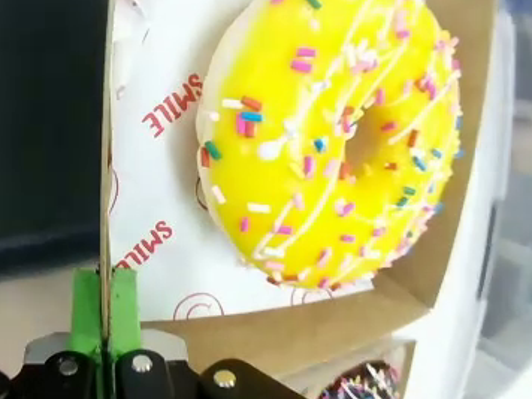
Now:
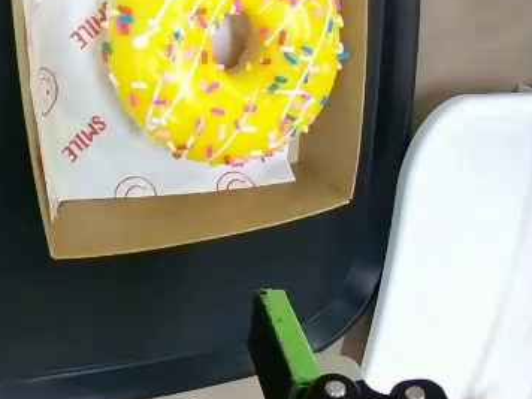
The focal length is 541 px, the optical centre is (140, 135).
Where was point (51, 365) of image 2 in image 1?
out of view
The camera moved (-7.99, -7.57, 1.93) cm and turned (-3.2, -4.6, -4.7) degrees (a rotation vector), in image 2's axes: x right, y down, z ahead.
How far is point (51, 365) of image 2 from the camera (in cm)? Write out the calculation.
Same point in image 1: out of view, so can't triangulate
Depth ~ 24.3 cm
